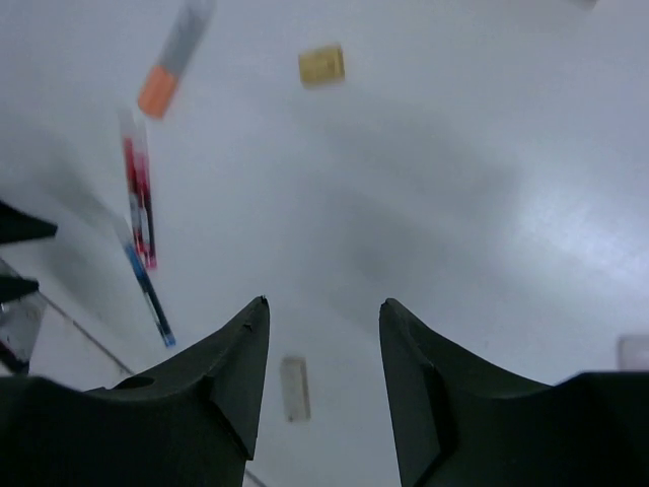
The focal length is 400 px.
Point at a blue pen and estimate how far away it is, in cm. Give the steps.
Pixel: (123, 230)
Endpoints: (117, 219), (172, 345)
Size in the image = sqrt((172 - 117)^2 + (345 - 219)^2) = 137 px
Real size: about 14.0 cm
Depth = focal length * real size / size in the image = 400 * 14.0 / 137 = 40.9 cm
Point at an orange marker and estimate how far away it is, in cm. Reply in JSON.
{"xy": [160, 85], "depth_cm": 35.1}
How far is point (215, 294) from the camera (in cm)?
37.1
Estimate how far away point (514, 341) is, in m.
0.280
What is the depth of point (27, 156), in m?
0.445
